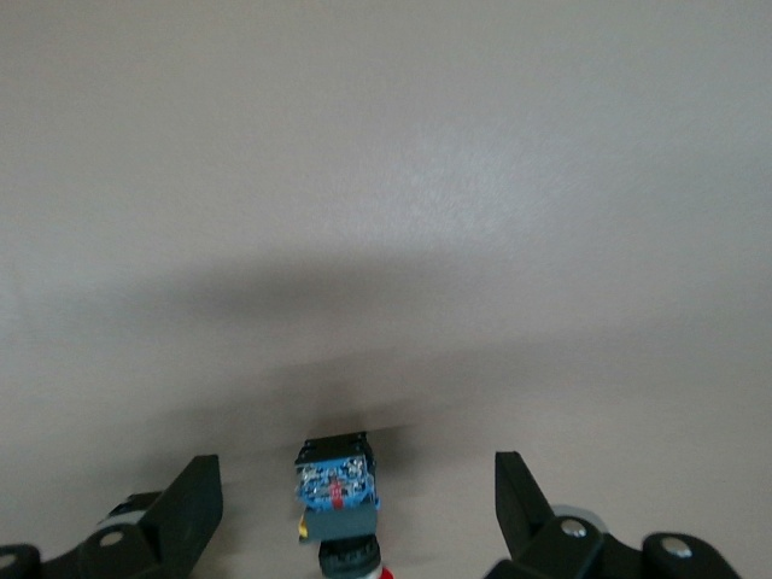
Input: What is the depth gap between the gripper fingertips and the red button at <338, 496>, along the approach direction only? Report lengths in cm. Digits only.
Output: 4.5
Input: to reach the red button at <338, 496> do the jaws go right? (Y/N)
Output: N
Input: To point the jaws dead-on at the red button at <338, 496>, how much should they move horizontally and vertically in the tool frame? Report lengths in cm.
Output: 1.2 to the left and 3.9 down
